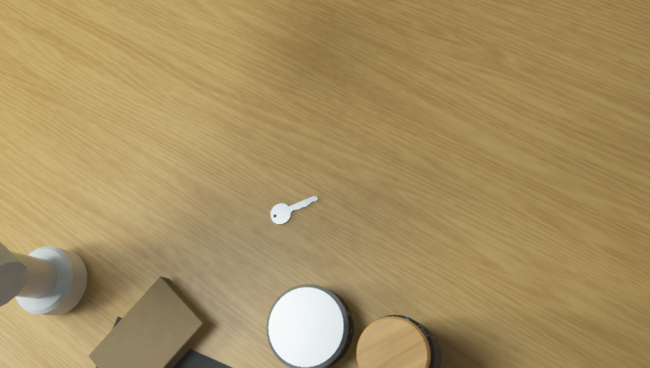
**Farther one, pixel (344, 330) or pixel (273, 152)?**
pixel (273, 152)

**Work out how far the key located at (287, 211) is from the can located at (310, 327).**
13.6cm

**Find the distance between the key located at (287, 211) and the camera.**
67.6cm

